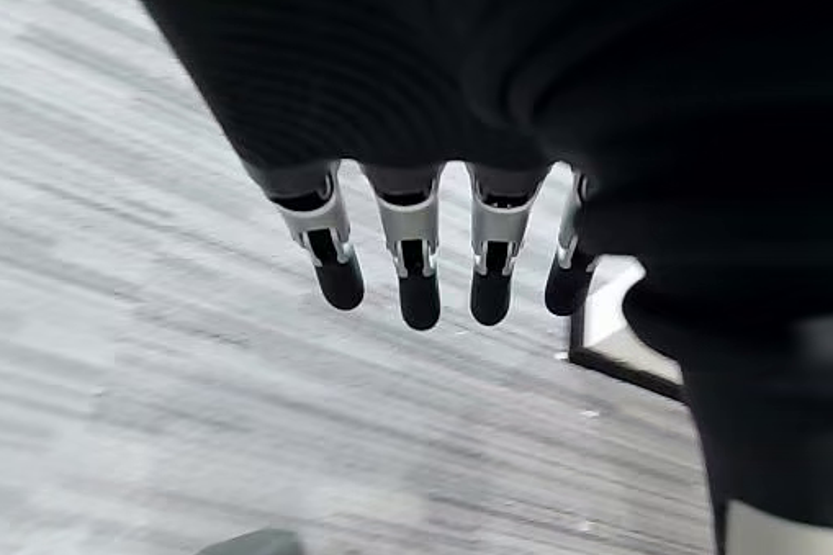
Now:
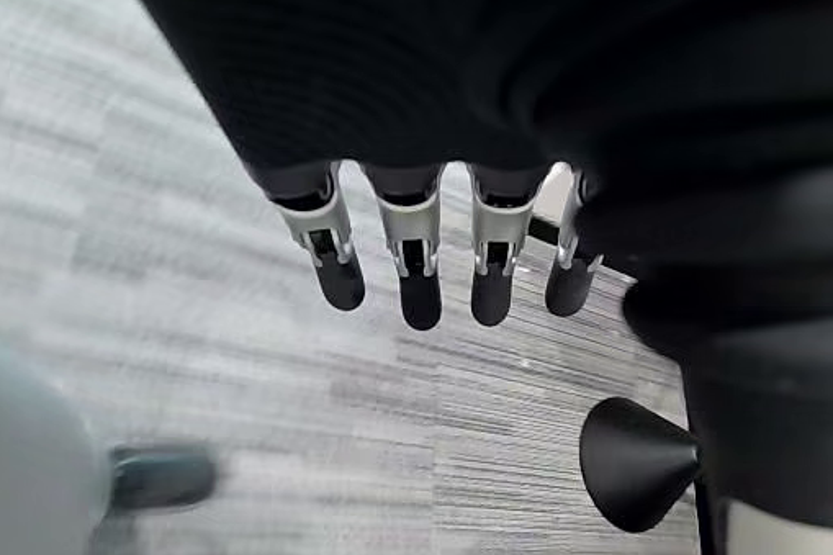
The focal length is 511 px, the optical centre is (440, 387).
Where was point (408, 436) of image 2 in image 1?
out of view
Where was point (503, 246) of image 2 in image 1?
on the gripper
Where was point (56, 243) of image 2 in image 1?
[77, 395]
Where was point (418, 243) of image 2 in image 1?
on the gripper
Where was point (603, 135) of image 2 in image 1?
on the gripper
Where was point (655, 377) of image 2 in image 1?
hidden
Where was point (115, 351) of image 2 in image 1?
[116, 516]
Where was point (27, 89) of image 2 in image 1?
[78, 233]
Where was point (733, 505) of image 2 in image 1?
on the gripper
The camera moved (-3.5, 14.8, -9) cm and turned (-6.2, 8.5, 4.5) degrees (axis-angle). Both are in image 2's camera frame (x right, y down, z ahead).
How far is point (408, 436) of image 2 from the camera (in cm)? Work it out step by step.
In image 1: out of view, so can't triangulate
Depth ≈ 73.3 cm
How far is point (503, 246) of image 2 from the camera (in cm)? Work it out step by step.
In image 1: it moves with the camera, so can't triangulate
Depth ≈ 16.9 cm
